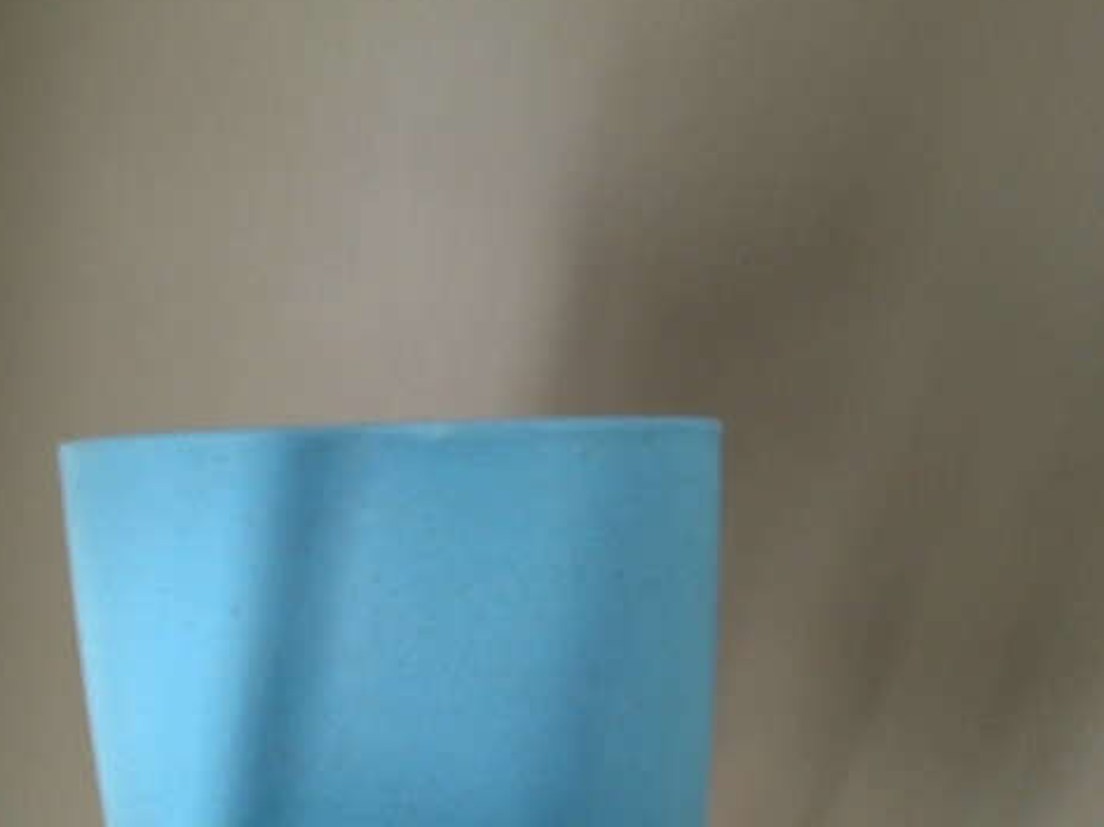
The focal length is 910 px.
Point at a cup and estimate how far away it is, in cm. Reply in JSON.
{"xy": [401, 661], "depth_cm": 10.6}
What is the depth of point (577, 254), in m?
0.425
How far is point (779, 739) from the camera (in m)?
0.488
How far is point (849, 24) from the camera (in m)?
0.395
